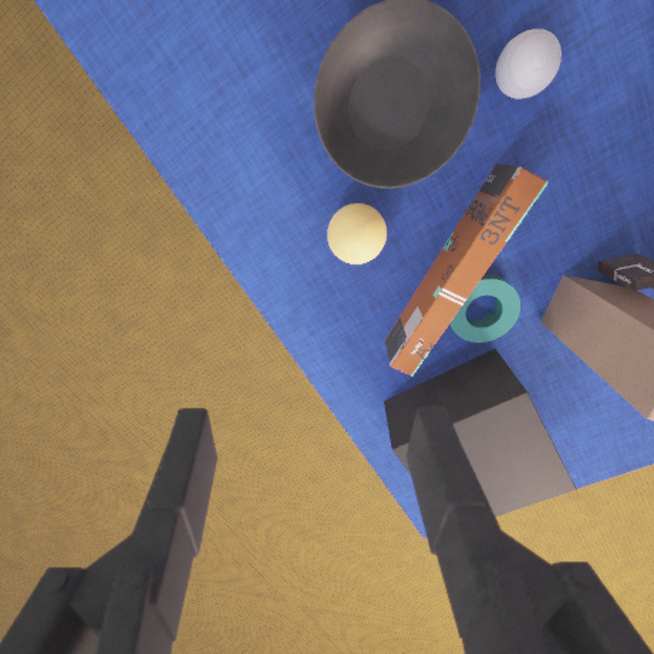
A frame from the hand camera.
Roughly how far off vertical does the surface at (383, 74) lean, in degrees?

90°

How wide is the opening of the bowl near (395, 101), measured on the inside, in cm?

10.8 centimeters

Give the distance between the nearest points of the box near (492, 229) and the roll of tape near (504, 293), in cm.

0.5 centimeters

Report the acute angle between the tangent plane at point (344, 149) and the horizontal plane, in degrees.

56°

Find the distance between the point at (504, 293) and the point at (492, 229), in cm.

7.8 centimeters

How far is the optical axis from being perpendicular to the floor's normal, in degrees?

65°

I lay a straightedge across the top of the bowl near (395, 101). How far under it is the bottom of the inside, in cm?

3.9 centimeters

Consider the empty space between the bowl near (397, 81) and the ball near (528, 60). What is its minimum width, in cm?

2.4 centimeters

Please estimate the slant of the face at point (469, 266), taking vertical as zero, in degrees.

89°

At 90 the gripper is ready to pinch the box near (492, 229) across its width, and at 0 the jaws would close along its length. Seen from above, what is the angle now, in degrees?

65°

